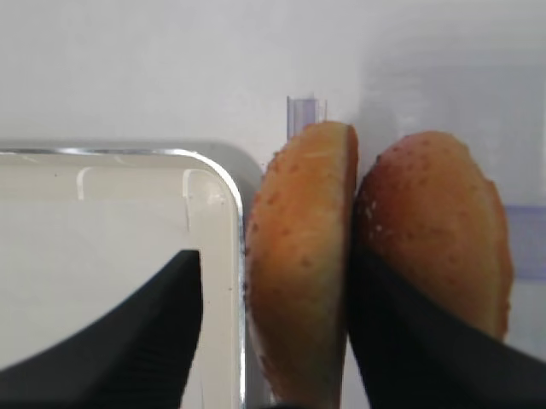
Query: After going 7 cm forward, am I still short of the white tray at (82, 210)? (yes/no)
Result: yes
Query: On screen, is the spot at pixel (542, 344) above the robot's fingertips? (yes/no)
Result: No.
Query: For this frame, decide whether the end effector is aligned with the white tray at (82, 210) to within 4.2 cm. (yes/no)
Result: no
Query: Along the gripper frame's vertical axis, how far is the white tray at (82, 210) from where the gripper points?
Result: Move 2.3 cm down.
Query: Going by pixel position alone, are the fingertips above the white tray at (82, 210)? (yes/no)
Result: No.
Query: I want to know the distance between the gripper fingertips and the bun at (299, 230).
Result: Close to 2.8 cm.
